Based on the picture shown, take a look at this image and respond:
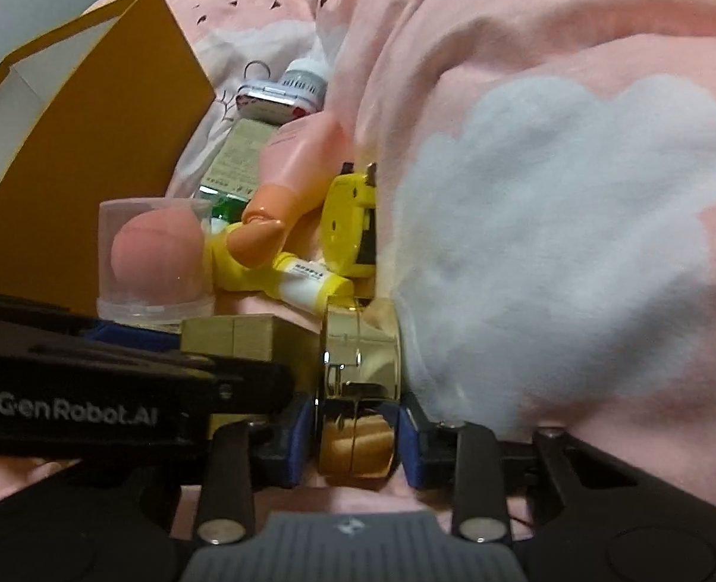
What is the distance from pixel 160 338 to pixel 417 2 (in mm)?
201

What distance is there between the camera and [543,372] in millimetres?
90

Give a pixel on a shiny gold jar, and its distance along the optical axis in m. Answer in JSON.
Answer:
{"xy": [361, 372], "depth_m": 0.130}

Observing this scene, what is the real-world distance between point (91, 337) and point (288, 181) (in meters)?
0.122

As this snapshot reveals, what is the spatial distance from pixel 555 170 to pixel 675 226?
36 millimetres

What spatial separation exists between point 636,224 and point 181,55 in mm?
310

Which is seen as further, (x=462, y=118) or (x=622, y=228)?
(x=462, y=118)

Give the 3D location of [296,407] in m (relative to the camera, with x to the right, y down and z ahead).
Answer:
(-0.017, 0.032, 0.118)

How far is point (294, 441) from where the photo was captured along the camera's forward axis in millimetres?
97

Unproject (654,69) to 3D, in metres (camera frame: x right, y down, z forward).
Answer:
(0.074, -0.055, 0.083)

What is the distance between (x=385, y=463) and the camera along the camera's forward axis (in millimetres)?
122

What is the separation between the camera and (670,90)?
0.254 ft

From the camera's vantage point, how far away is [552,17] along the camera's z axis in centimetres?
11.4

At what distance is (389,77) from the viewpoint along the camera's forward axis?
0.179m

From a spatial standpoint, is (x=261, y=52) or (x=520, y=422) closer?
(x=520, y=422)

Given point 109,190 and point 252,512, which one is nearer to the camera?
point 252,512

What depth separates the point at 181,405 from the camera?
88mm

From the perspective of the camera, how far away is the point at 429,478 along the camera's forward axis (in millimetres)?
91
